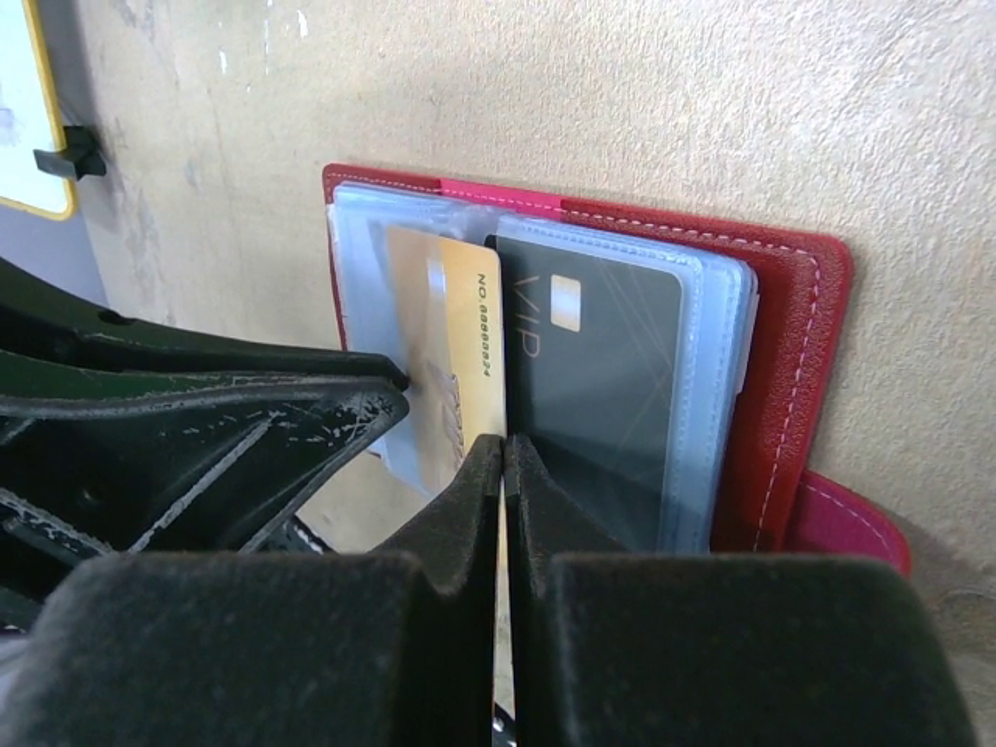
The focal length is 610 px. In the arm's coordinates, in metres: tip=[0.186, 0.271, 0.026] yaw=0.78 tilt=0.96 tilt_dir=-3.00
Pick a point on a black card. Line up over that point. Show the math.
Black card: pixel (599, 389)
Going straight down, the gripper lands at: (547, 428)
Offset right in the picture ≈ 0.026 m
Offset up in the picture ≈ 0.022 m
Picture right, in the arm's axes = (cos(yaw), sin(yaw)) = (cos(0.78), sin(0.78)) = (0.711, 0.703)
Picture up, in the arm's axes = (-sin(yaw), cos(yaw)) = (-0.703, 0.711)
Move = offset right · picture right + offset up · picture up = 0.026 · (0.711, 0.703) + 0.022 · (-0.703, 0.711) = (0.003, 0.034) m
Goal = tip + move = (0.186, 0.271) + (0.003, 0.034) = (0.189, 0.305) m
Distance to move = √(0.003² + 0.034²) = 0.034 m
Already lined up (within 0.02 m)? 0.034 ≥ 0.02, so no
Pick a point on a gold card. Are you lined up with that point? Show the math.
Gold card: pixel (467, 350)
Going straight down, the gripper lands at: (547, 428)
Offset right in the picture ≈ -0.014 m
Offset up in the picture ≈ 0.020 m
Picture right, in the arm's axes = (cos(yaw), sin(yaw)) = (cos(0.78), sin(0.78)) = (0.711, 0.703)
Picture up, in the arm's axes = (-sin(yaw), cos(yaw)) = (-0.703, 0.711)
Move = offset right · picture right + offset up · picture up = -0.014 · (0.711, 0.703) + 0.020 · (-0.703, 0.711) = (-0.024, 0.004) m
Goal = tip + move = (0.186, 0.271) + (-0.024, 0.004) = (0.162, 0.275) m
Distance to move = √((-0.024)² + 0.004²) = 0.024 m
Lined up (within 0.02 m)? 0.024 ≥ 0.02, so no
